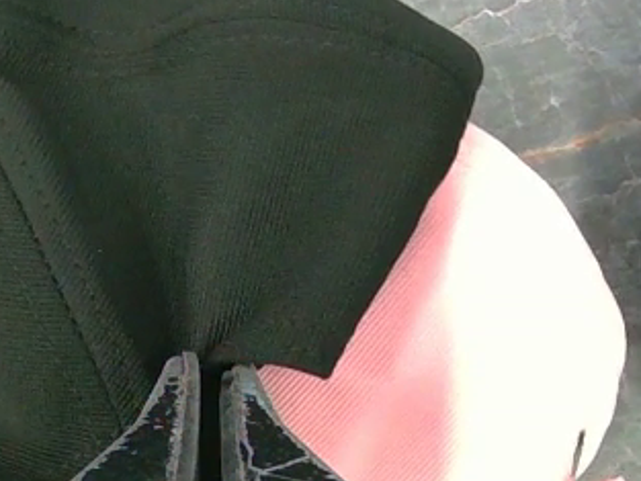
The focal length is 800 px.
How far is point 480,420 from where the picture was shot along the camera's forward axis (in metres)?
0.198

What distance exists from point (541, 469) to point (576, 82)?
27.6 centimetres

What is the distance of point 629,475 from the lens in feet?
1.222

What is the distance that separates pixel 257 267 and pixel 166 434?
2.32 inches

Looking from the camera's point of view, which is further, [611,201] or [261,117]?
[611,201]

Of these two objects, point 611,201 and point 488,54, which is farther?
point 488,54

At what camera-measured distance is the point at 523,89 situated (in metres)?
0.433

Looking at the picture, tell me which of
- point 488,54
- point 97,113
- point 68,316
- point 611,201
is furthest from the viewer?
point 488,54

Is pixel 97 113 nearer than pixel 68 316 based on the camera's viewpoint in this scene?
No

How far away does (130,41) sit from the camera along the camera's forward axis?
17.5 cm

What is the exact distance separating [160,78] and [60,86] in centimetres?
2.2

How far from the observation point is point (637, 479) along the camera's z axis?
37.2 cm

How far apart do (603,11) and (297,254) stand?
1.121 ft

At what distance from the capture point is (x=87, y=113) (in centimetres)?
16.9

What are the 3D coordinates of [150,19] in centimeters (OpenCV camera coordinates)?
(-3.8, -4.9, 17.6)

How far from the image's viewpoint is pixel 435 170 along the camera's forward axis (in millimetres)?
179

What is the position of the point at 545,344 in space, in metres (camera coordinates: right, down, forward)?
(0.055, 0.026, 0.205)

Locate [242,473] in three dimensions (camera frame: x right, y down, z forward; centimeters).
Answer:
(-0.9, 2.7, 9.0)

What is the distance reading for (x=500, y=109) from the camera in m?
0.430

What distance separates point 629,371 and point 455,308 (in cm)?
22.4

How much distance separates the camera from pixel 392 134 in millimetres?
175

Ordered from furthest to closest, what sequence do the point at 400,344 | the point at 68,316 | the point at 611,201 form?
the point at 611,201, the point at 400,344, the point at 68,316
